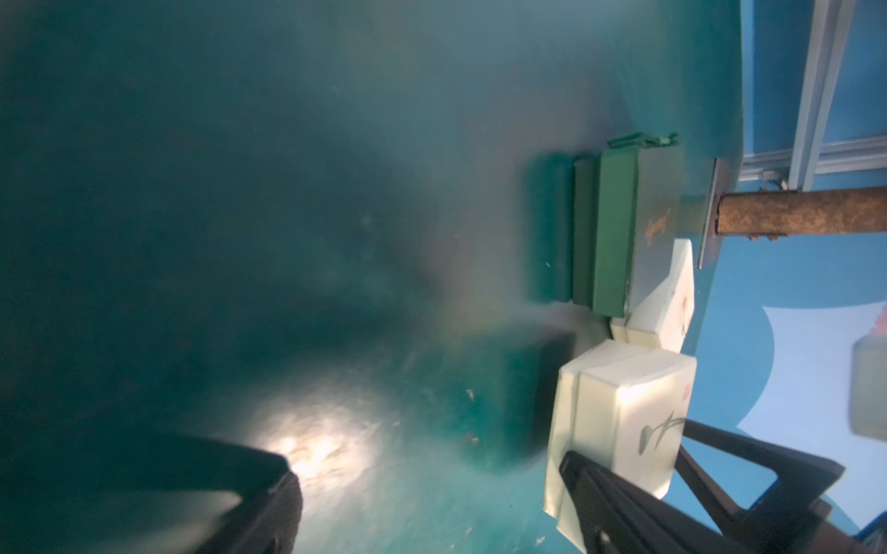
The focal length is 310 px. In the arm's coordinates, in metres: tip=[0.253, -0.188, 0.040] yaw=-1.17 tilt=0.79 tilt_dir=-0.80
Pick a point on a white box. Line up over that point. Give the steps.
White box: at (626, 385)
Spot straight below the gripper: (387, 428)
Gap right in the picture: about 0.095 m
Gap up in the picture: about 0.001 m
Picture right, in the arm's axes = (cos(yaw), sin(yaw)) = (cos(-1.17), sin(-1.17)) = (0.390, -0.921)
Picture up, in the arm's axes = (-sin(yaw), cos(yaw)) = (0.921, 0.390)
Move = gap right * picture right + gap up * picture up = 0.095 * (0.390, -0.921) + 0.001 * (0.921, 0.390) = (0.038, -0.087) m
Goal = tip + move = (0.253, -0.188) + (0.038, -0.087) = (0.291, -0.275) m
Distance to move = sqrt(0.038^2 + (-0.087)^2) = 0.095 m
Already lined up (within 0.02 m)? 0.095 >= 0.02, so no
